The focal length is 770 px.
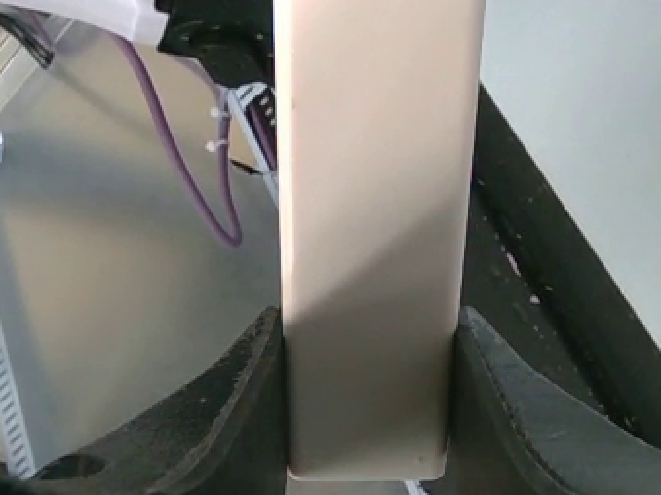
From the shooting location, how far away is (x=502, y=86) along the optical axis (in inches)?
18.13

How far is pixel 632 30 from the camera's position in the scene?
1.357 feet

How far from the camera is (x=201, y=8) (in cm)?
41.5

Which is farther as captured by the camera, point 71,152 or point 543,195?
point 71,152

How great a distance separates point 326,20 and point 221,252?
1.608 feet

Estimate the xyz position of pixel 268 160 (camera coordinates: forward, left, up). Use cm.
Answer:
(56.8, 4.5, 6.4)

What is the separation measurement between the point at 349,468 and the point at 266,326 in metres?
0.029

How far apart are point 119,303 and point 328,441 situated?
0.548 m

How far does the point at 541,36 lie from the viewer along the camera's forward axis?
1.472 ft

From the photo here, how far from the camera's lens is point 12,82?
2.644ft

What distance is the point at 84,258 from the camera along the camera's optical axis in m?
0.690

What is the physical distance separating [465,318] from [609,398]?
297mm

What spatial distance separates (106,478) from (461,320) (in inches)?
2.94

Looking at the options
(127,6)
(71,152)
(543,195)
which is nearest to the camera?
(127,6)

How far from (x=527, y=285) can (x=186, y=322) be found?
280 millimetres

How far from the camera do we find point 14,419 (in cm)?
71.4

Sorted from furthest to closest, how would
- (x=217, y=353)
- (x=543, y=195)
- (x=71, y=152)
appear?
(x=71, y=152)
(x=217, y=353)
(x=543, y=195)

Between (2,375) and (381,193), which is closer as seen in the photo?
(381,193)

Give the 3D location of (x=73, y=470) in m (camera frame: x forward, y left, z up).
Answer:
(0.074, 0.024, -0.021)

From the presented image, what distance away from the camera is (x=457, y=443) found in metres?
0.126

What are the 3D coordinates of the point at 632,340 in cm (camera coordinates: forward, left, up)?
(39.0, -15.8, -4.9)

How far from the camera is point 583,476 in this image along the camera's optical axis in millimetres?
67

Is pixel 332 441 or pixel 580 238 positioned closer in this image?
pixel 332 441
